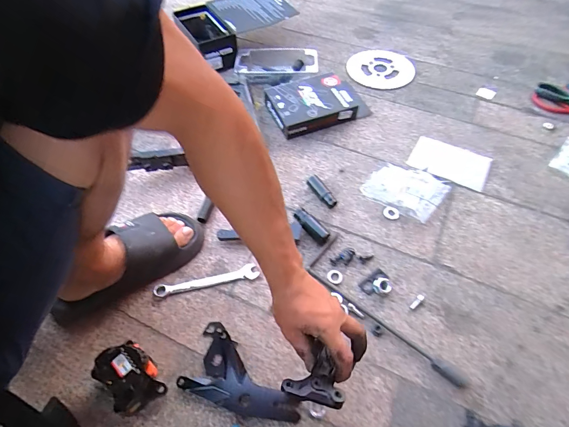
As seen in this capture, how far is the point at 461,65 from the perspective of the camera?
922mm

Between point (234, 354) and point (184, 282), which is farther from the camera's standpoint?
point (184, 282)

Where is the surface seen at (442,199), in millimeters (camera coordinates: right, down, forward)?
(305, -28, 655)

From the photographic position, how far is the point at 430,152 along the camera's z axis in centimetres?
73.2

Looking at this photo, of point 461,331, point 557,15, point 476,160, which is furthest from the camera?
point 557,15

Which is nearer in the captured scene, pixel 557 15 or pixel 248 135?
pixel 248 135

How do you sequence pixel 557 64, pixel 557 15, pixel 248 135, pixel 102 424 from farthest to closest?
pixel 557 15 > pixel 557 64 > pixel 102 424 > pixel 248 135

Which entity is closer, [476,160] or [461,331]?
[461,331]

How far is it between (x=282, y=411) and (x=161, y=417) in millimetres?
166

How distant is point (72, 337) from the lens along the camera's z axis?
522 mm

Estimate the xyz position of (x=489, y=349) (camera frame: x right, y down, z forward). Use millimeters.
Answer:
(307, 204, 507)

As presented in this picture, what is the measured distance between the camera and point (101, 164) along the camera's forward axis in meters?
0.305

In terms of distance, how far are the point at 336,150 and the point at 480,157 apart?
30.0 centimetres

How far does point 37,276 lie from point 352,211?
19.37 inches

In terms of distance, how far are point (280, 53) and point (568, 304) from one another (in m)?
0.781

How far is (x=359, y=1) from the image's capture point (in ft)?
3.633

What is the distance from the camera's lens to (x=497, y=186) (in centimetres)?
68.3

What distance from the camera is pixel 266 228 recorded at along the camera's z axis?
350 mm

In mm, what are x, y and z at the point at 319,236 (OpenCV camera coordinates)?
(63, 41, 605)

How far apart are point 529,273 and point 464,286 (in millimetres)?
117

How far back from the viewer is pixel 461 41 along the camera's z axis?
0.980m

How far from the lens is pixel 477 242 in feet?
2.003

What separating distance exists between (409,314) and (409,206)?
205mm
